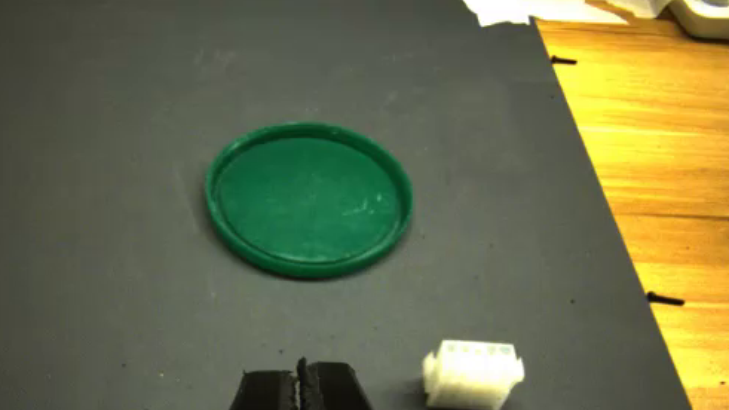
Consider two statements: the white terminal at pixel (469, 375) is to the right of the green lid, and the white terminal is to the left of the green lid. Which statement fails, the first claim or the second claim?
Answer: the second claim
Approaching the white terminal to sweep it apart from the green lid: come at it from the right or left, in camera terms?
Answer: left
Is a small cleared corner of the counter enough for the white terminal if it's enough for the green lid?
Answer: yes
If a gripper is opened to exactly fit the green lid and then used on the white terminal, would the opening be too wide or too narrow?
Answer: too wide
